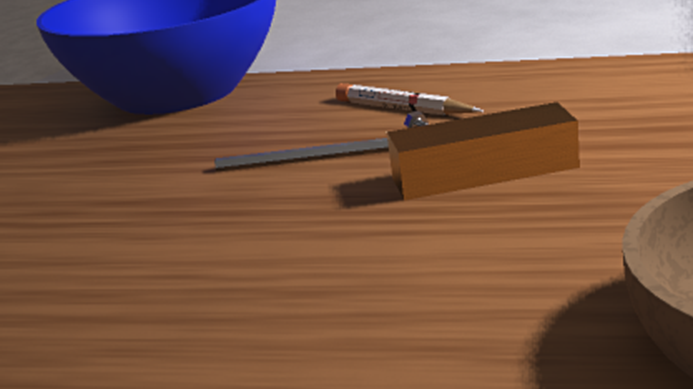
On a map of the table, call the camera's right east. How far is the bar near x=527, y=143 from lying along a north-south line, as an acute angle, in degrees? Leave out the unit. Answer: 84
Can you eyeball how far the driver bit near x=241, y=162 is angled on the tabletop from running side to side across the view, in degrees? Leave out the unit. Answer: 0
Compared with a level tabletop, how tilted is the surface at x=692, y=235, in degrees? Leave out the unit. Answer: 72
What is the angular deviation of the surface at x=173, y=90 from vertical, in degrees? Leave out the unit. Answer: 38
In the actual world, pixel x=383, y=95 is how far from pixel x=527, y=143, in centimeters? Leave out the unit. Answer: 11.8
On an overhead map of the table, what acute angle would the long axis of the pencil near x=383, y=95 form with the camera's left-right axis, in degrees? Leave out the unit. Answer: 38
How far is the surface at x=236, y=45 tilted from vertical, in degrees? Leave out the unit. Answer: 26
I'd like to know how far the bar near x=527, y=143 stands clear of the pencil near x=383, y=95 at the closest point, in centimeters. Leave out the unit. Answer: 4.7
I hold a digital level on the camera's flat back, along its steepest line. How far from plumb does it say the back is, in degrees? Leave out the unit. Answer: 24
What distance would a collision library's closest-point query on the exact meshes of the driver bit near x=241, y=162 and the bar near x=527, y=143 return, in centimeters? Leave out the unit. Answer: 2.8
